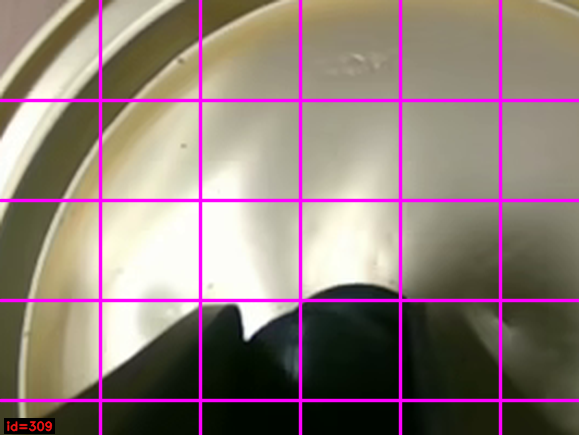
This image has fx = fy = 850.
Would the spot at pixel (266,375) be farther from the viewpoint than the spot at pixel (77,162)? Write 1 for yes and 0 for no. 0
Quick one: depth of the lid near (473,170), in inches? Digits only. 5.4
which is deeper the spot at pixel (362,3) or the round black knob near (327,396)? spot at pixel (362,3)
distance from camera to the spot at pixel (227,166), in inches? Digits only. 5.9
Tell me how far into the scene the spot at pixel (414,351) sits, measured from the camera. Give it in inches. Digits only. 4.3
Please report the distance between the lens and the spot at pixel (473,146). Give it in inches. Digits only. 5.4
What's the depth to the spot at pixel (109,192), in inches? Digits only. 6.2
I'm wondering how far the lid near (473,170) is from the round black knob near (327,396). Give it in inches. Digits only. 1.7
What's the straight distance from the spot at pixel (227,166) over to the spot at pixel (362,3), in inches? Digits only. 1.4
